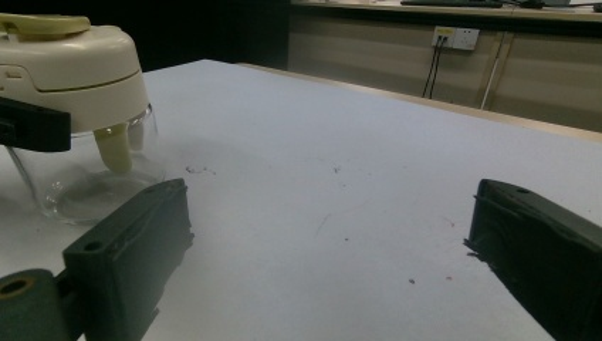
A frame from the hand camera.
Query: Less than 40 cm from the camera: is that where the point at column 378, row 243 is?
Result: yes
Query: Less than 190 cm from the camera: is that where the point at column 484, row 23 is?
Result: yes
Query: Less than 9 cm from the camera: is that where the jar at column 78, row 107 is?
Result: no
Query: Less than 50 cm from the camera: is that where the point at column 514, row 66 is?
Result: no
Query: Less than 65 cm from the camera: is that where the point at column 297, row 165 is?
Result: yes
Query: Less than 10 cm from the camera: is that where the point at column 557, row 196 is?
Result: no
